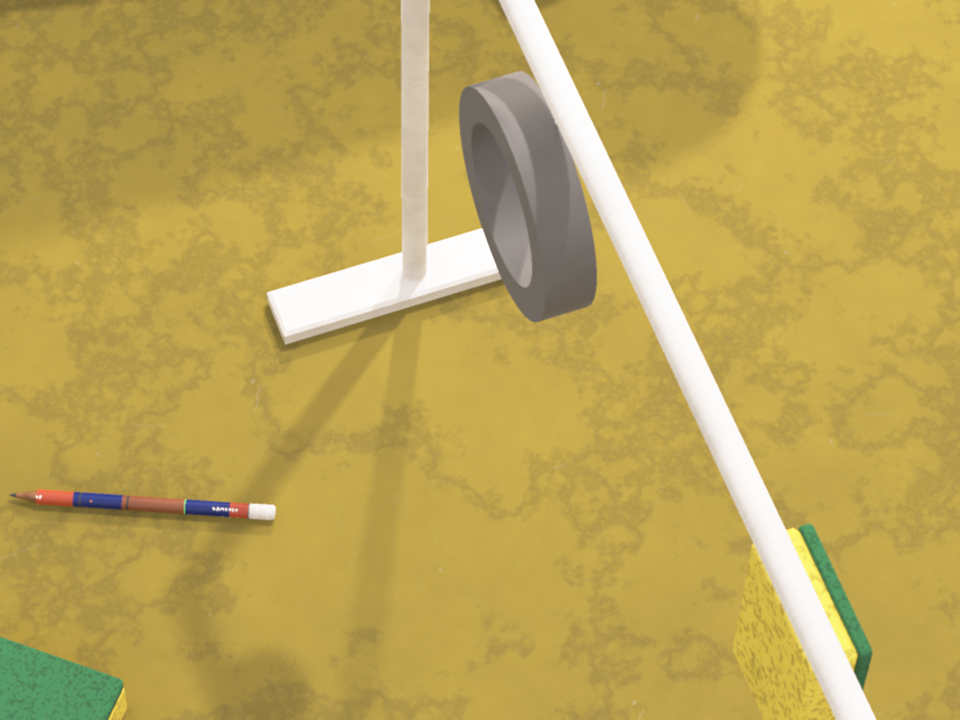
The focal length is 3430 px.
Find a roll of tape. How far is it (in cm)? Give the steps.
Position in the image: (545, 191)
Edge pixels: (494, 78), (562, 314)
Span in pixels = sqrt((562 - 494)^2 + (314 - 78)^2) = 246 px
True span: about 10.7 cm
Distance from the camera = focal length * true span / span in pixels = 3430 * 10.7 / 246 = 149.2 cm
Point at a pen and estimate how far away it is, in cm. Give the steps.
Position in the image: (149, 504)
Edge pixels: (10, 494), (274, 512)
Span in pixels = sqrt((274 - 10)^2 + (512 - 494)^2) = 265 px
True span: about 14.0 cm
Distance from the camera = focal length * true span / span in pixels = 3430 * 14.0 / 265 = 181.2 cm
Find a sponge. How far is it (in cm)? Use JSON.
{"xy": [779, 644], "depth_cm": 136.6}
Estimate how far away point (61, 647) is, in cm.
176.5
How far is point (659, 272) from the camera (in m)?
1.398
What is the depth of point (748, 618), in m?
1.400
